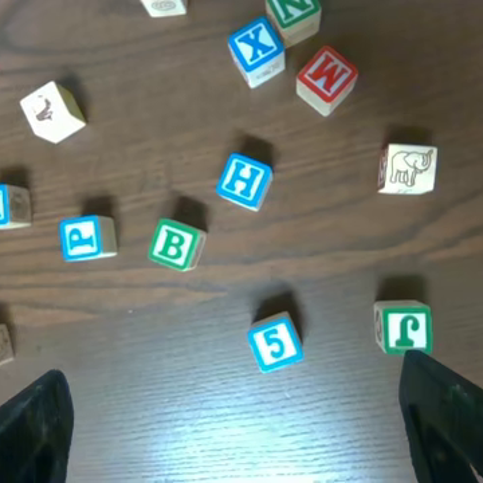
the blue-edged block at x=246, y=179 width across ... 0.033 meters.
